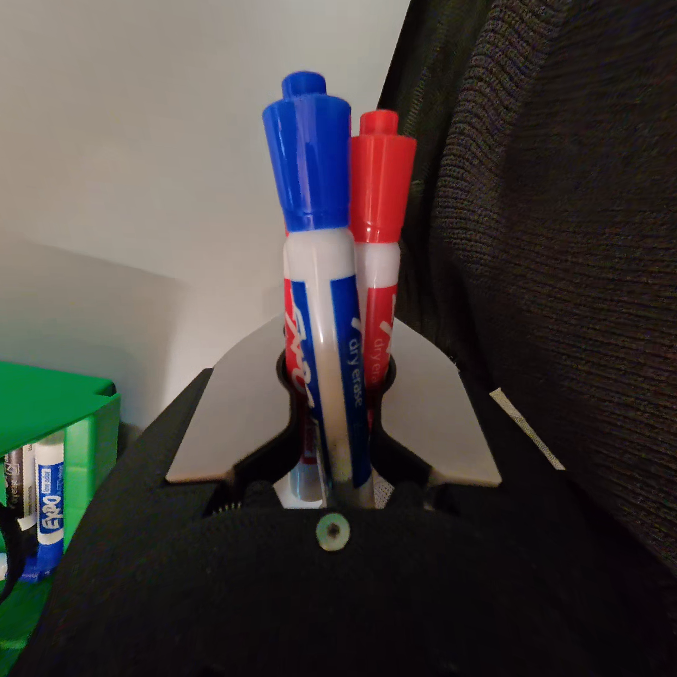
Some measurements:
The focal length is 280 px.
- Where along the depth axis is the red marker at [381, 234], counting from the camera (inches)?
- The depth is 2.9 in.
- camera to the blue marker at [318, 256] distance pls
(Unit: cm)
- About 6.3 cm.
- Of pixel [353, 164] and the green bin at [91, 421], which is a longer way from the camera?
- The green bin at [91, 421] is farther.
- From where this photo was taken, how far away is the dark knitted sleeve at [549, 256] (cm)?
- The depth is 15.8 cm.
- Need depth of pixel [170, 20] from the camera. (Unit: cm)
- Around 14.9 cm.
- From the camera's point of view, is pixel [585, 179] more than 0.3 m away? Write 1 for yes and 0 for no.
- 0
